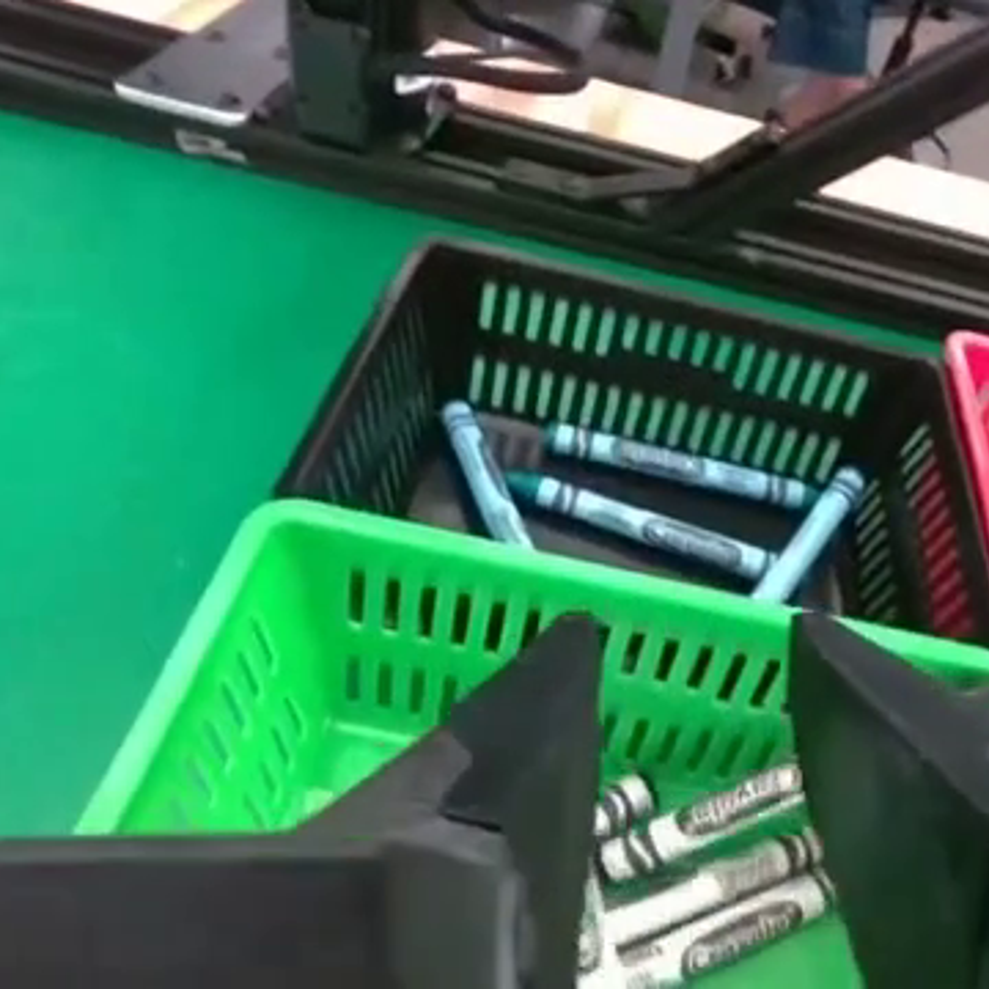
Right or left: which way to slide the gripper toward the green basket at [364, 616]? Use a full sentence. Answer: The lateral correction needed for the green basket at [364, 616] is to the left.
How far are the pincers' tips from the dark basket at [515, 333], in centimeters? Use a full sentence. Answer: The separation between the fingertips and the dark basket at [515, 333] measures 16.1 cm.
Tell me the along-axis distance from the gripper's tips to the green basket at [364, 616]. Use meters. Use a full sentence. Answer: The approach depth from the fingertips to the green basket at [364, 616] is about 0.062 m.
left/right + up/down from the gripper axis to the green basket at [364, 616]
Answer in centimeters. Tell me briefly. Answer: You'd move 6.0 cm to the left and 2.6 cm down.
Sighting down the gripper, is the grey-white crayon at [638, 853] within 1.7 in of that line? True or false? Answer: false
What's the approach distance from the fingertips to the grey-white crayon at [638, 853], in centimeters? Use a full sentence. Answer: Moving straight along its axis, the tool tip reaches the level of the grey-white crayon at [638, 853] after 5.1 cm.
